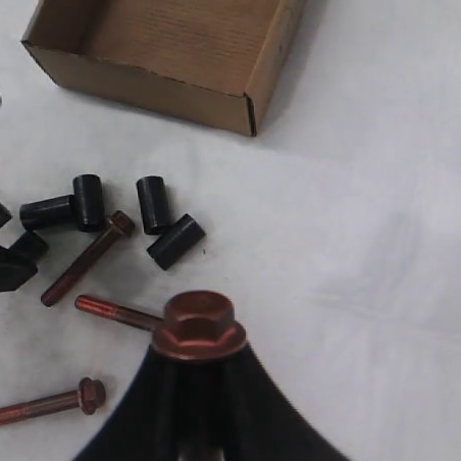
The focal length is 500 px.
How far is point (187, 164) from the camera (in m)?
0.33
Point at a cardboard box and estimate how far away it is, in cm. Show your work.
Position in the image: (141, 86)
Edges: (41, 68), (282, 68)
Size in the image = 282 - 41 = 241 px
True size ~ 15.6 cm
Distance from the camera = focal length * true size / size in the image = 500 * 15.6 / 241 = 32.4 cm
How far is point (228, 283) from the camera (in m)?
0.30
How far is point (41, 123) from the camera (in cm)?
35.2
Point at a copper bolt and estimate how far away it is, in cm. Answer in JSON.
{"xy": [200, 324], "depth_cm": 9.7}
